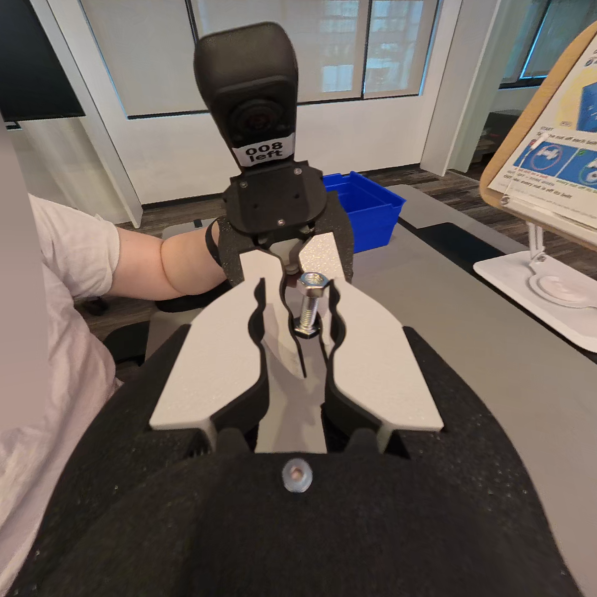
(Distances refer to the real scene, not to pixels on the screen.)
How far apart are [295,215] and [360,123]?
324.9 cm

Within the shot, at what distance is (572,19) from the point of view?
112.79 inches

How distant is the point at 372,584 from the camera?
37 millimetres

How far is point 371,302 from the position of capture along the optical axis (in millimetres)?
105

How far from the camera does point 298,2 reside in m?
2.097

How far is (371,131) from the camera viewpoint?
2.850m

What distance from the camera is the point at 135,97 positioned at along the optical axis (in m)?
2.115

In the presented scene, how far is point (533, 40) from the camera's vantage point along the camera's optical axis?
286.7cm

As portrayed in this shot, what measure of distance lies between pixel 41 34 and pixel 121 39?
1.371 meters

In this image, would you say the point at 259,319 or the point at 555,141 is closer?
the point at 259,319

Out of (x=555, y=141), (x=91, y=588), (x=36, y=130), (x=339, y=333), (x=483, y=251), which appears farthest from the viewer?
(x=36, y=130)

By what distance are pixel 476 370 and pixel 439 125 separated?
3.566 meters

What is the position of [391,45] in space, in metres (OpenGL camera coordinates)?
(0.914, 2.462, -2.476)

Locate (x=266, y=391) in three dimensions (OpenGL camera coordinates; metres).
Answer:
(-0.009, -0.027, -0.074)

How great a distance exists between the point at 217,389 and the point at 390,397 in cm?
4.7

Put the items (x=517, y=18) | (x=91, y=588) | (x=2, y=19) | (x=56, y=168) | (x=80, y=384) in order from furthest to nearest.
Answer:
(x=517, y=18) > (x=56, y=168) > (x=2, y=19) > (x=80, y=384) > (x=91, y=588)

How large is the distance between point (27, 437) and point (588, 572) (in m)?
0.476

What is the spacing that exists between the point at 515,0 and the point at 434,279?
353.7cm

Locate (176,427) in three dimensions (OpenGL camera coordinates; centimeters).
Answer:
(-2.9, -3.1, -6.0)

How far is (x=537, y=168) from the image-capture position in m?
0.361

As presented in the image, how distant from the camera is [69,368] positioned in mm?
279

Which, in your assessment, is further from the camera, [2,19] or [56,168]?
[56,168]

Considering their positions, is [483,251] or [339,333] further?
[483,251]
